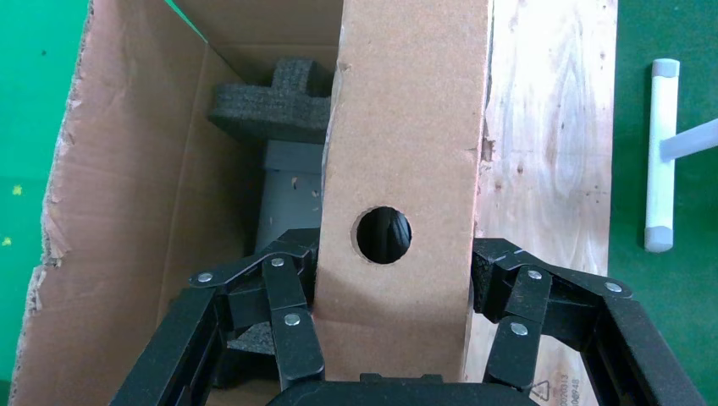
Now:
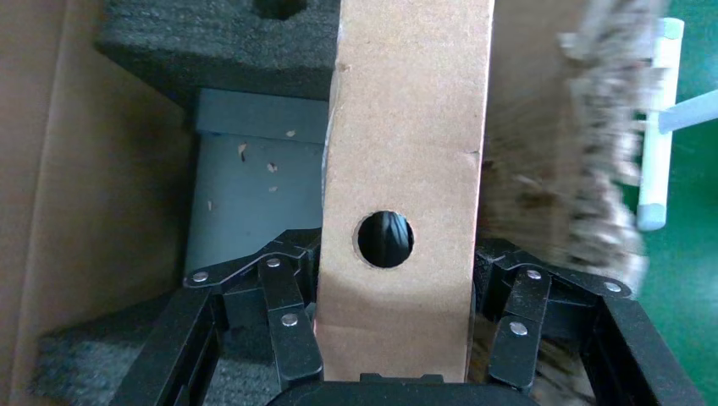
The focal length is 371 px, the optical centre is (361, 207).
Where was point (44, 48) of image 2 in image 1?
[186, 123]
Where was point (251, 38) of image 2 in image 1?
[304, 110]
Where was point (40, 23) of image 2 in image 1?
[186, 109]
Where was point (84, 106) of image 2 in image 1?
[201, 155]
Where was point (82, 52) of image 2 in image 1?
[203, 122]
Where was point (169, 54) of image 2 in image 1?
[253, 121]
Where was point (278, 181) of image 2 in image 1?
[319, 203]
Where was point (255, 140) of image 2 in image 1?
[304, 175]
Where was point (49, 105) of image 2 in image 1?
[186, 155]
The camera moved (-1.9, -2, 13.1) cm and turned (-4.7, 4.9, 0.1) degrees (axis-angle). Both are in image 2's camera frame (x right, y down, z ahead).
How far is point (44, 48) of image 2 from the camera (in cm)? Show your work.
Same point in image 1: (186, 123)
Lens distortion: small
Without the rotation = (186, 123) rotated by (4.7, -4.9, -0.1) degrees = (141, 86)
Shift in x = 141 - 44 = 97 px
Pixels from centre = 141 - 361 = -220 px
Depth = (focal length * move right - pixels from centre * move ahead) / shift = (371 * (-1.9) - (-220) * 13.1) / 97 = (-704.9 - (-2882)) / 97 = 2177.1 / 97 = 22.4 cm
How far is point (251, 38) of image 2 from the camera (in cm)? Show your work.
Same point in image 1: (304, 110)
Lens distortion: small
Without the rotation = (304, 110) rotated by (4.7, -4.9, -0.1) degrees = (269, 75)
Shift in y = 75 - 38 = 37 px
Pixels from centre = 75 - 207 = -132 px
Depth = (focal length * move down - pixels from centre * move ahead) / shift = (371 * (-2) - (-132) * 13.1) / 37 = (-742 - (-1729.2)) / 37 = 987.2 / 37 = 26.7 cm
